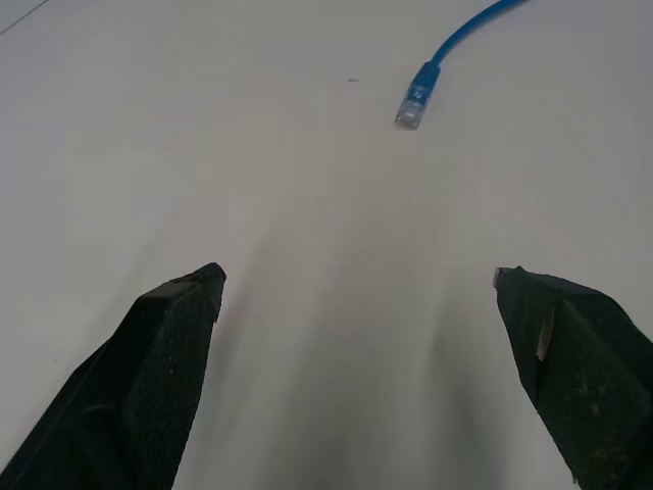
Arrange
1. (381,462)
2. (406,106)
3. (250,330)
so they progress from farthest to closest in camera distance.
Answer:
(406,106)
(250,330)
(381,462)

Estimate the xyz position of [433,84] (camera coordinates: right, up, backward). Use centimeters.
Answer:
(5.1, 7.9, -19.3)

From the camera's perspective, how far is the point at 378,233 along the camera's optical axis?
167mm

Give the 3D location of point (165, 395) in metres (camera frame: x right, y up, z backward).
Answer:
(-0.027, -0.025, -0.068)

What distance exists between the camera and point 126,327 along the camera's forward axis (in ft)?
0.224

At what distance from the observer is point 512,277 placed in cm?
9.2

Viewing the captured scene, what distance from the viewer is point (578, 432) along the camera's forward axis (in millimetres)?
69

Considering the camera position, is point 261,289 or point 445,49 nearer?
point 261,289

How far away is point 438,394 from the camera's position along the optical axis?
13.4 centimetres

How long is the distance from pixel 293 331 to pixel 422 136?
4.41 inches

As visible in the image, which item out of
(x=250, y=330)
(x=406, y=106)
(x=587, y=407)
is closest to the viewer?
(x=587, y=407)

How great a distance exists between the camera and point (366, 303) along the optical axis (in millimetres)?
153

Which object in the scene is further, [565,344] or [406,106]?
[406,106]

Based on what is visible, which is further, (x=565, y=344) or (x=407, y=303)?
(x=407, y=303)

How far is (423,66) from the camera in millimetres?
198

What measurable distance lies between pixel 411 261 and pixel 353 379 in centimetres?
5.1

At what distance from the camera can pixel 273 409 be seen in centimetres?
13.4

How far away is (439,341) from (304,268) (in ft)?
0.189

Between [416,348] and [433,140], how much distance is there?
0.102m

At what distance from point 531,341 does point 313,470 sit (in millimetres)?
80

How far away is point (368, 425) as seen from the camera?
0.131 metres

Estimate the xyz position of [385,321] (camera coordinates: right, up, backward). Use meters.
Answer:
(0.022, -0.027, -0.149)
